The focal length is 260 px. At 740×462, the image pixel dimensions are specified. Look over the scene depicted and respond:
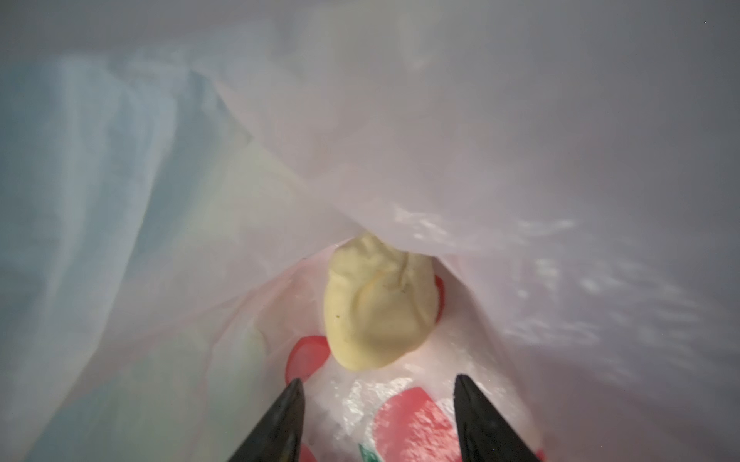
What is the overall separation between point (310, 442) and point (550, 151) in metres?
0.247

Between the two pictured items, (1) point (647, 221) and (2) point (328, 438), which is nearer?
(1) point (647, 221)

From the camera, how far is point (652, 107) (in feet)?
0.452

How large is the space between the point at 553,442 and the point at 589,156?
14.2 cm

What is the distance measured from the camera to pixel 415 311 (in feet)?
0.470

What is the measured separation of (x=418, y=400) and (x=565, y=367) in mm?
82

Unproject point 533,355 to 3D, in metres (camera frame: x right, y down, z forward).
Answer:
(0.084, 0.057, 0.138)

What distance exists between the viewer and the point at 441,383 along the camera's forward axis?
15.6 centimetres

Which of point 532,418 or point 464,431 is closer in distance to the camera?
point 464,431

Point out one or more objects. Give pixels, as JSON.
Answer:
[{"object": "plastic bag", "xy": [520, 159]}, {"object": "cream-white fruit", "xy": [381, 304]}]

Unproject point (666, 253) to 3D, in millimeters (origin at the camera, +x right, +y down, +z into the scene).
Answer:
(137, 6, 122)

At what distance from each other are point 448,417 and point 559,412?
5.6cm

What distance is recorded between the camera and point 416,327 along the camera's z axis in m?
0.143

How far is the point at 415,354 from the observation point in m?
0.167

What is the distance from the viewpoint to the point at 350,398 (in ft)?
0.601

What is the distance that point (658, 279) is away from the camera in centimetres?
12.1

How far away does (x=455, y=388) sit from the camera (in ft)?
0.307

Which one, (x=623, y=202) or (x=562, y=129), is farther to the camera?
(x=562, y=129)
